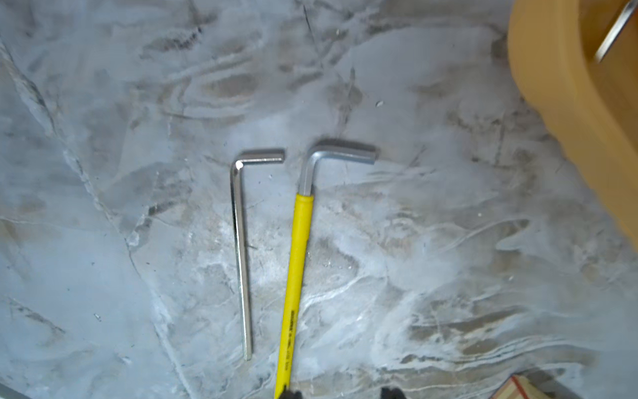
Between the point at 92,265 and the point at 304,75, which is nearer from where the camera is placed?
the point at 304,75

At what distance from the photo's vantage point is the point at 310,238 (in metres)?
0.185

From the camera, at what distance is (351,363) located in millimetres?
201

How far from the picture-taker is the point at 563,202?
167 mm

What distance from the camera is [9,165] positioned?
0.192 m

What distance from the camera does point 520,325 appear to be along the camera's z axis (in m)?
0.185

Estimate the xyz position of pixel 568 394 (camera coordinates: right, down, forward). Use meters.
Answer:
(0.155, 0.112, 0.192)

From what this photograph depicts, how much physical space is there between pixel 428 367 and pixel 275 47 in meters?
0.187

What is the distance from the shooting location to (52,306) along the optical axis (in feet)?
0.692

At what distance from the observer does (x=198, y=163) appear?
18.2 cm

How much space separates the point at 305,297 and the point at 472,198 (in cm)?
10.5

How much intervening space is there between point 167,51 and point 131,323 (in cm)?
14.6

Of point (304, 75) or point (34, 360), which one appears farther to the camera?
point (34, 360)

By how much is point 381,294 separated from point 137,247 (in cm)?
14.0

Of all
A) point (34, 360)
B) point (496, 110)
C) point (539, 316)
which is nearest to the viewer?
point (496, 110)

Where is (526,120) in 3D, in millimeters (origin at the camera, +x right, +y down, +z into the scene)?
(103, -36, 161)

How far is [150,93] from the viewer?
0.578ft

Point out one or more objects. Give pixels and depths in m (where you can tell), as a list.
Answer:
- storage box [546,88]
- yellow-sleeved hex key [296,254]: 0.180 m
- table [77,71]: 0.177 m
